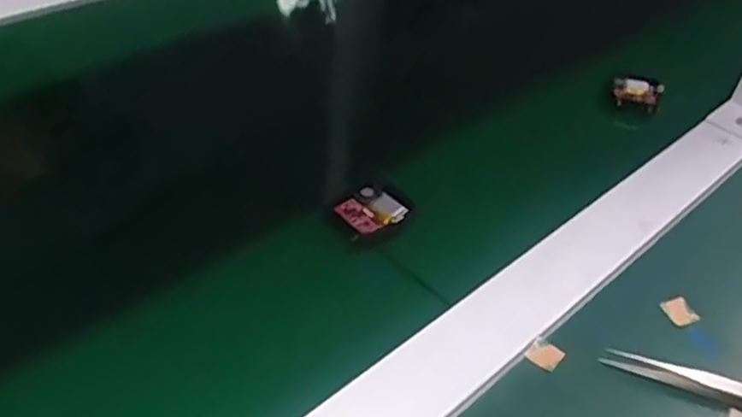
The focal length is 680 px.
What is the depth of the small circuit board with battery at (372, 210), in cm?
38.6
